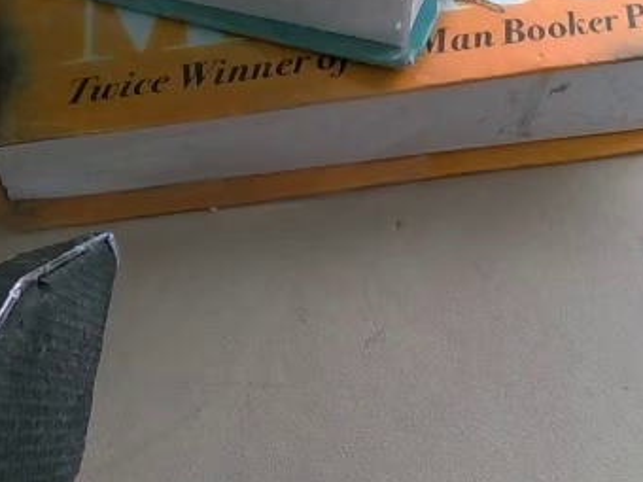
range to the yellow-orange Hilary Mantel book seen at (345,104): 15 cm
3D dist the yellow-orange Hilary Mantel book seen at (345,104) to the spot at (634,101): 7 cm
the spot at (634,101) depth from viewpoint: 16 cm
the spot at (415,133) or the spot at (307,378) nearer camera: The spot at (307,378)
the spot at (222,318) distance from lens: 14 cm
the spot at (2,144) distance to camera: 14 cm
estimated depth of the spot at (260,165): 16 cm
